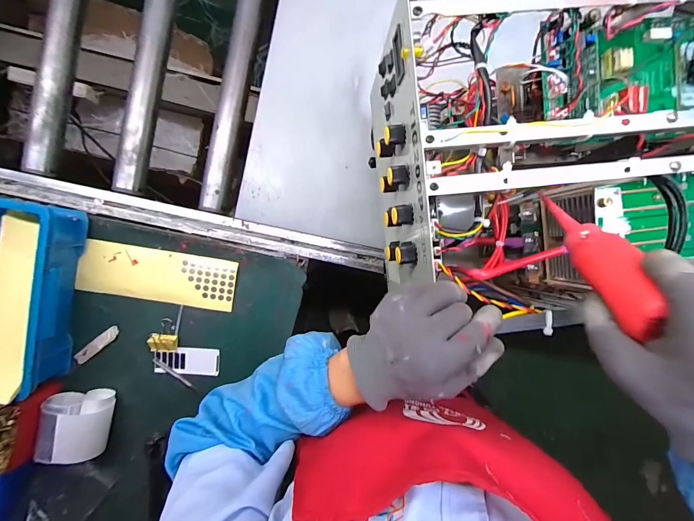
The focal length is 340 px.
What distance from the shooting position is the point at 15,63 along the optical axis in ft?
2.569

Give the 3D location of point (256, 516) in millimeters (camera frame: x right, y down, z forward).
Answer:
(-66, 186, 246)

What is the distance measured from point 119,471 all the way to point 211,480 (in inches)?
17.42

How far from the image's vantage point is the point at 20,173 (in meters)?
0.585

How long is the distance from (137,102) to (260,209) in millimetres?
274

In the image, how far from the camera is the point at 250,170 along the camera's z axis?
57.8cm

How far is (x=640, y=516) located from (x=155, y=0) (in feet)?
3.482

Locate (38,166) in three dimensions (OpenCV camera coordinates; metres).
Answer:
(-0.522, -0.160, 0.570)

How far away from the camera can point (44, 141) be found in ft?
1.891

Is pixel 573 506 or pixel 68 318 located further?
pixel 68 318

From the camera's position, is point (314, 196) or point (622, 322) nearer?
point (622, 322)

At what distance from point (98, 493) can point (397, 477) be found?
1.987 ft

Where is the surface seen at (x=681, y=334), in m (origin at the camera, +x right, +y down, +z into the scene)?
(0.206, 0.045, 0.206)

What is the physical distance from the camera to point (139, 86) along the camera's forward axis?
22.42 inches

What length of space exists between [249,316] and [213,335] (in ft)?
0.223

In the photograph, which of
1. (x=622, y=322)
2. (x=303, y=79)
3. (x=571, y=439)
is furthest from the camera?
(x=303, y=79)

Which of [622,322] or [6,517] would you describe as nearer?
[622,322]

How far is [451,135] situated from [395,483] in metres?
0.273

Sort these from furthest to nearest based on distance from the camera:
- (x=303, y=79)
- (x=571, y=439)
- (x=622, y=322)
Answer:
(x=303, y=79)
(x=571, y=439)
(x=622, y=322)

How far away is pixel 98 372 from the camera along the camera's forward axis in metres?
0.555

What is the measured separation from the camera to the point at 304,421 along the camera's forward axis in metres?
0.312

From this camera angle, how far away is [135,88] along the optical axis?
1.857 feet

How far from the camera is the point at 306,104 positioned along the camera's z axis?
1.970 feet
